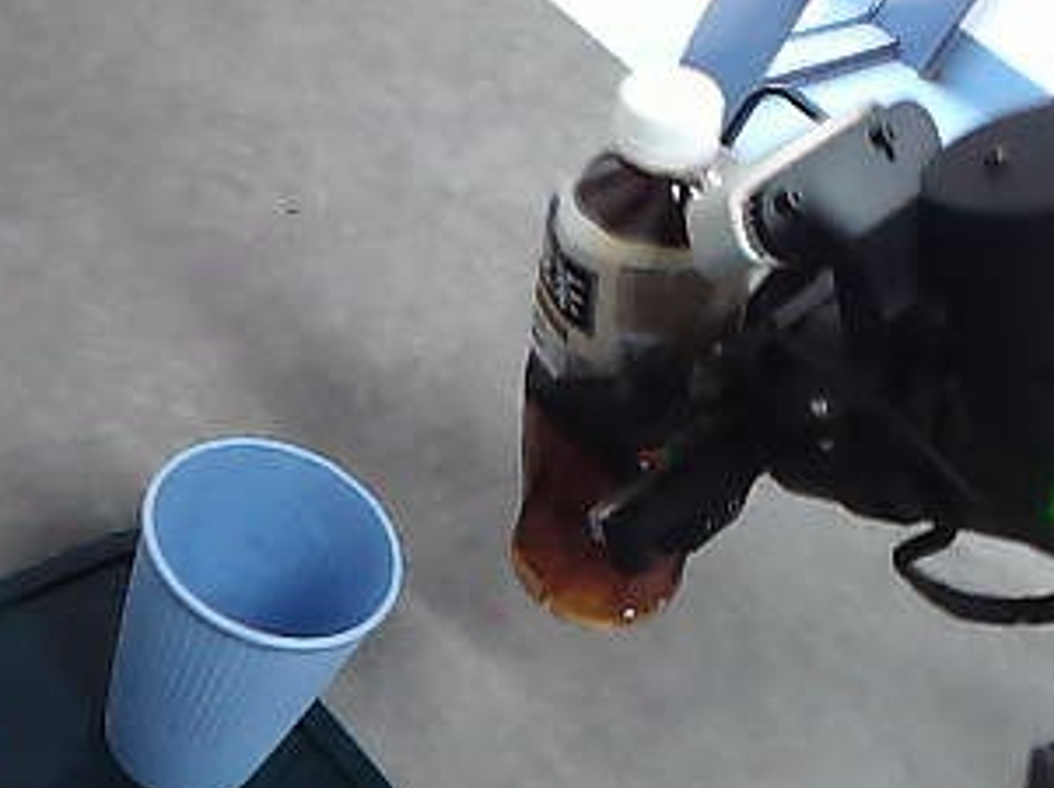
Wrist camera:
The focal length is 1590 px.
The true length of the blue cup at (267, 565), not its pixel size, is 12 cm.
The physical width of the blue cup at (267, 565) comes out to 8 cm.
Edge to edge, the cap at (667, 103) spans 3 cm.
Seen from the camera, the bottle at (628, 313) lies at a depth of 51 cm.
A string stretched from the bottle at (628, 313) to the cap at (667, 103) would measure 7 cm.
